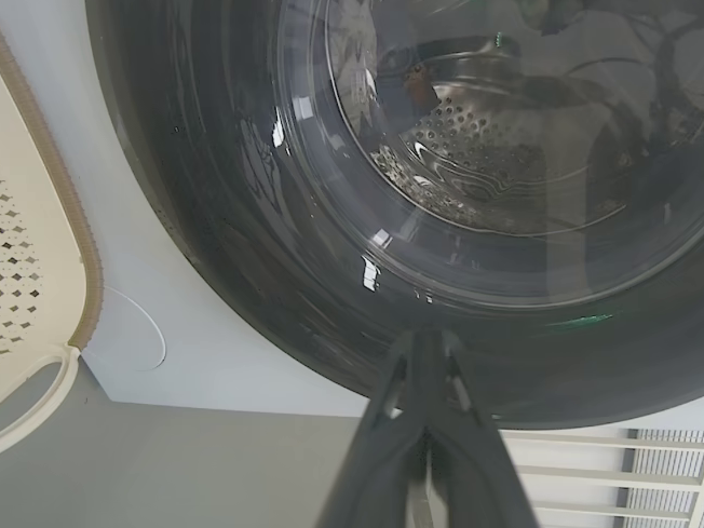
1. Seen from the camera, which is farther off, point x=177, y=75 or point x=118, y=314? Reply in plain English.
Of point x=177, y=75 and point x=118, y=314, the more distant from the viewpoint is point x=118, y=314.
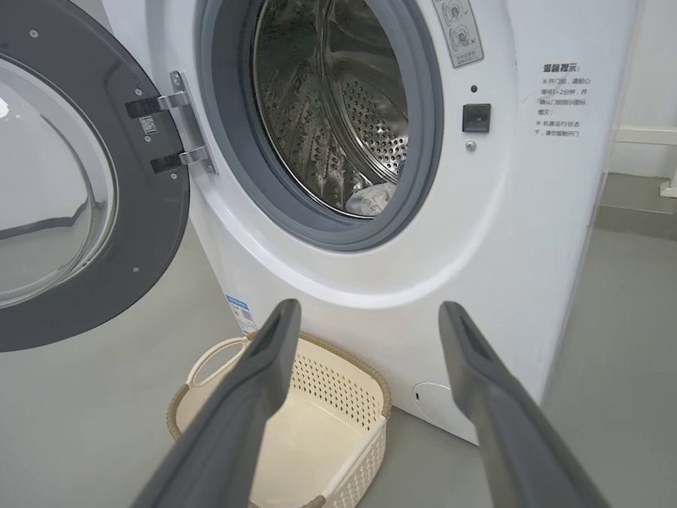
2. Seen from the camera, which is farther off, point x=183, y=77 or point x=11, y=108? Reply in plain English.
Of point x=183, y=77 and point x=11, y=108, the more distant from the viewpoint is point x=183, y=77.
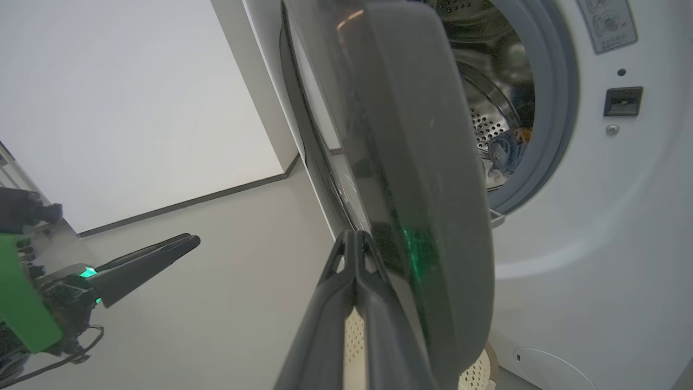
3. Seen from the camera, which is farther off, point x=516, y=268 or point x=547, y=57? Reply in plain English.
Of point x=516, y=268 and point x=547, y=57, the more distant from the viewpoint is point x=516, y=268.
